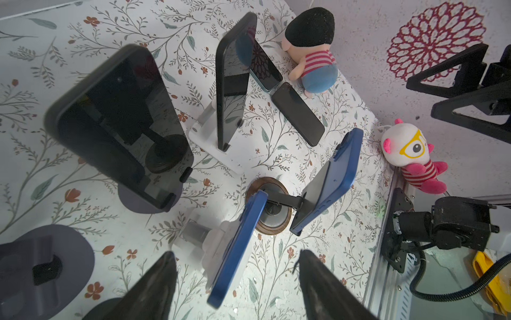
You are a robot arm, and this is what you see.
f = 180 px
[request] From the camera's view, which of the two is not the leftmost: the phone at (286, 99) or the doll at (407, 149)?
[reply] the doll
[request] A crop window is centered on the phone. To re-center it on the doll, which way should it slide, left or right?
[reply] right
[request] Trimming the picture strip by strip from its bottom, does the phone survive longer than the doll?
[reply] yes
